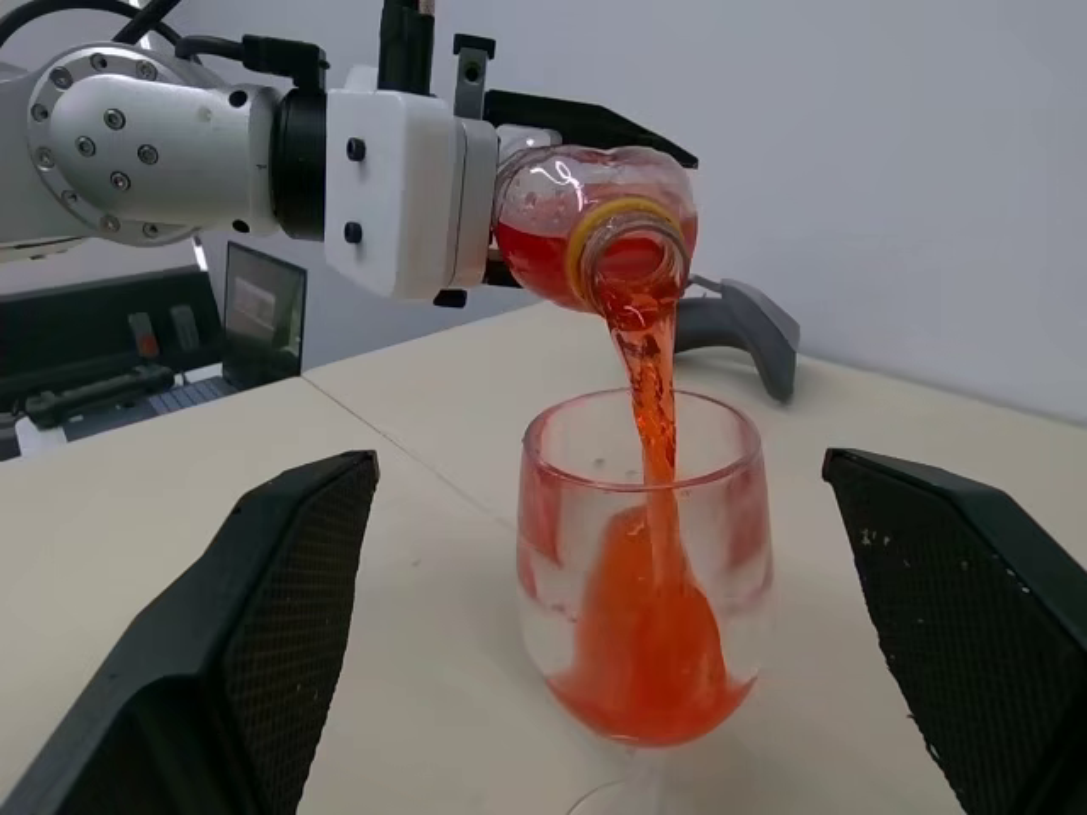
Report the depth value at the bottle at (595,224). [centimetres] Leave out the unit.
17.7
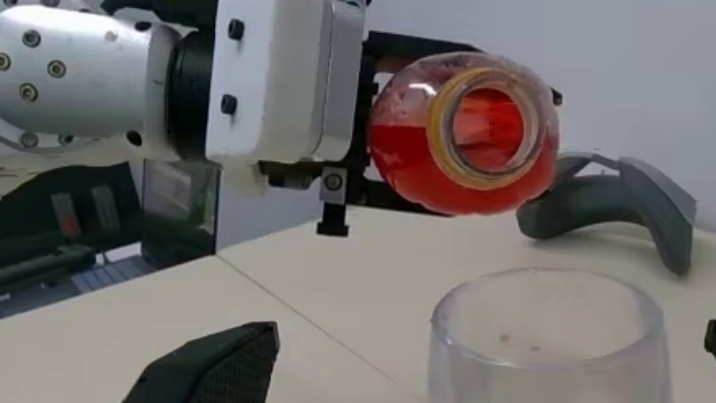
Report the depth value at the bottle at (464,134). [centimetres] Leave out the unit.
18.0
